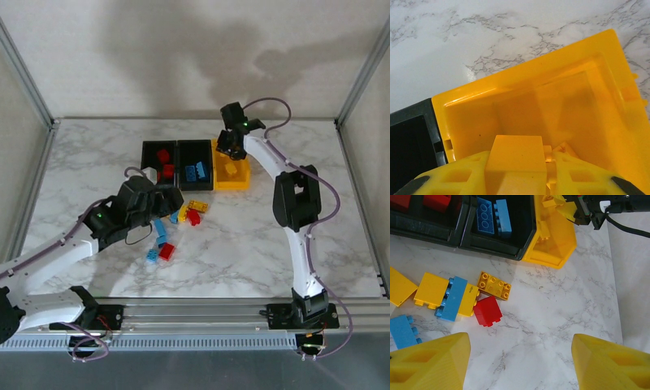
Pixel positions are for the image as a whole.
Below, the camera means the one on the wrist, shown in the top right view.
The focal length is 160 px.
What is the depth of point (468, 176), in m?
0.07
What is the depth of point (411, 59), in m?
0.22
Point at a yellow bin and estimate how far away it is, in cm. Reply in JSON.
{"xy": [553, 93], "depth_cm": 16.3}
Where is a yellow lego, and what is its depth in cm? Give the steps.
Position in the image: (515, 156)
Opposite edges: (486, 165), (546, 165)
Apparent size = 546 - 486 = 60 px
True size: about 2.9 cm
Depth = focal length * true size / apparent size = 160 * 2.9 / 60 = 7.7 cm
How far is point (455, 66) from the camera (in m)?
0.20
